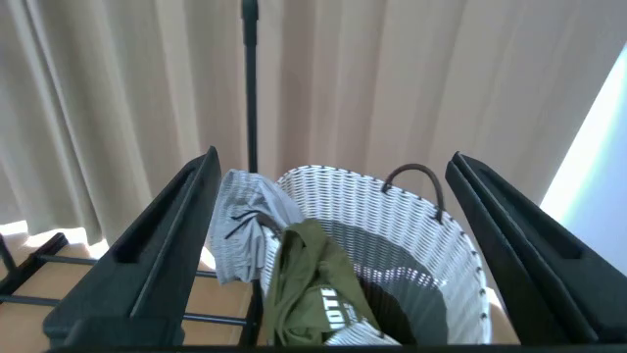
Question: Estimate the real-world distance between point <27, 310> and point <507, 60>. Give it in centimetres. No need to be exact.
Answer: 137 centimetres

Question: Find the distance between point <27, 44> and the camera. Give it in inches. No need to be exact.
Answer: 29 inches

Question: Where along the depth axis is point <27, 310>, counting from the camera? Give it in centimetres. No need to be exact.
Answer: 84 centimetres

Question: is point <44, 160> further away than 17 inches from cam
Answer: yes

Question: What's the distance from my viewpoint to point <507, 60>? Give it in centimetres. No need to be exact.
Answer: 76 centimetres

